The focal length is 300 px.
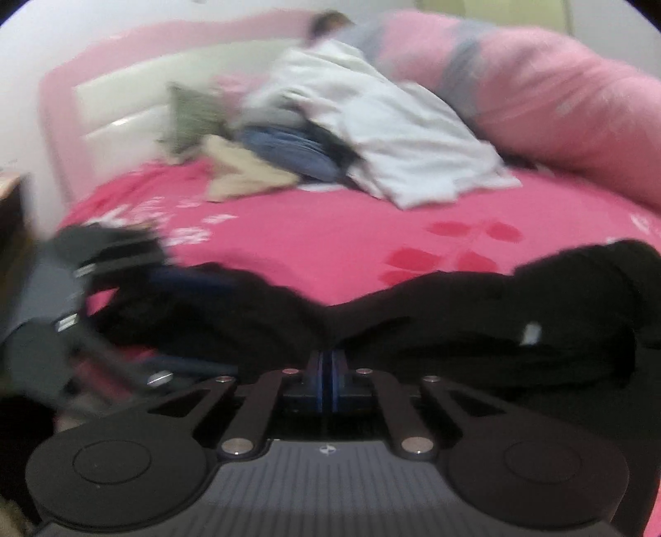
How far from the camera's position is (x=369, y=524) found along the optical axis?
0.036 m

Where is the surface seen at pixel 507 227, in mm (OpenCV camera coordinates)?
(225, -71, 336)

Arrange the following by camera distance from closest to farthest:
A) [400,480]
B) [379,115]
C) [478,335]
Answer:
[400,480] < [478,335] < [379,115]

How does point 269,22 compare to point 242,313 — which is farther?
point 269,22

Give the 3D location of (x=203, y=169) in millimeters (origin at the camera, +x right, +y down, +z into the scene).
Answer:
(-309, -285, 693)

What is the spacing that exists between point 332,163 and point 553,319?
42.9cm

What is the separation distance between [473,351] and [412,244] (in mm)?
181

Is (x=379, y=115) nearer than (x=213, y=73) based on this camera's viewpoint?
Yes

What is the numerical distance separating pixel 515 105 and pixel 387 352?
0.525 m

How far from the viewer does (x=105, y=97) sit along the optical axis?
684 mm

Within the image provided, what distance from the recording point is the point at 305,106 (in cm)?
47.7

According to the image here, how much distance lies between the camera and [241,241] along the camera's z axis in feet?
1.189

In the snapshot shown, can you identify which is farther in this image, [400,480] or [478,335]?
[478,335]

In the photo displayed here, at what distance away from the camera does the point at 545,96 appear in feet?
1.160

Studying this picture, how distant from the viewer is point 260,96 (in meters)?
0.532

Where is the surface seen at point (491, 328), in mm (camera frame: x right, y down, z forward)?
(98, 26, 165)

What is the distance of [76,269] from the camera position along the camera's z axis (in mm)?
146

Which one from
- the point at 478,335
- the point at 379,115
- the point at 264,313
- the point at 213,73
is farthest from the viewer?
the point at 213,73

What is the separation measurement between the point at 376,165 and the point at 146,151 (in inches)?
33.85

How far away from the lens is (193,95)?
2.603 feet

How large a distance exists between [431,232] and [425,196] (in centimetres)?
8.4

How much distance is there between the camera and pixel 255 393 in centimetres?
8.0

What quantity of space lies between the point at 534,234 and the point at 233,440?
0.390m
